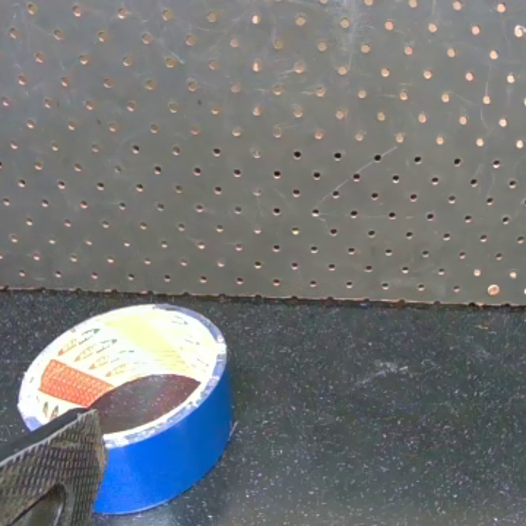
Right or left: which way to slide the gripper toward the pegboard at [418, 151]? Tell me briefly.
Right, that's it.

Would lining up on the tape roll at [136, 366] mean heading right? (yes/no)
no

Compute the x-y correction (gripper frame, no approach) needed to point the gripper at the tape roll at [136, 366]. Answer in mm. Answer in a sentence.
Move 109 millimeters to the left and 104 millimeters down.

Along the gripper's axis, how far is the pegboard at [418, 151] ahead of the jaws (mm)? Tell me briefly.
228 millimeters from the fingertips.

